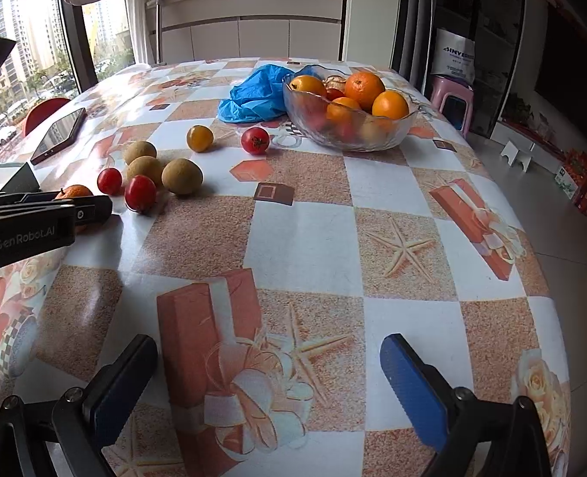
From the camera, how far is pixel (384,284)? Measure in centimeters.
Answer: 13.6
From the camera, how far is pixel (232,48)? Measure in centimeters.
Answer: 124.6
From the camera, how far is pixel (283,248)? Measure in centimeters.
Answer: 14.7
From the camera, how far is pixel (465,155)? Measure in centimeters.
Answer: 24.0
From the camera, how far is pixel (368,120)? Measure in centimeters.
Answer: 18.0
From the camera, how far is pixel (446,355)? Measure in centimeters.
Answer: 11.0
